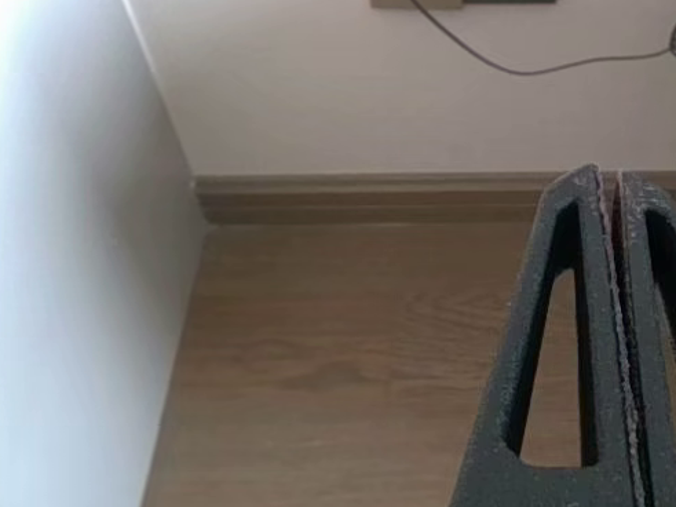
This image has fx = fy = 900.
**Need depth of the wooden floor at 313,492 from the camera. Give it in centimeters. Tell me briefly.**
Approximately 85.8 cm.

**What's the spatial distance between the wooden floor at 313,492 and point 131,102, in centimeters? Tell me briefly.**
About 39.6 cm.

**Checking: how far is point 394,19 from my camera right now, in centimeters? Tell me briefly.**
Somewhere near 83.5 cm.

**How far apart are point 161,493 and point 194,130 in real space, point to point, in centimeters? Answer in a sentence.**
The distance is about 36.7 cm.

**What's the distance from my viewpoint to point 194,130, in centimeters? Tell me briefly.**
Depth: 98.4 cm.

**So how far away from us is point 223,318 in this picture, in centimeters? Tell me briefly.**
Approximately 100.3 cm.

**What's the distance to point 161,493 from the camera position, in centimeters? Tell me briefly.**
Maybe 88.1 cm.

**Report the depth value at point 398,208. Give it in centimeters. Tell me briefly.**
Looks like 104.0 cm.

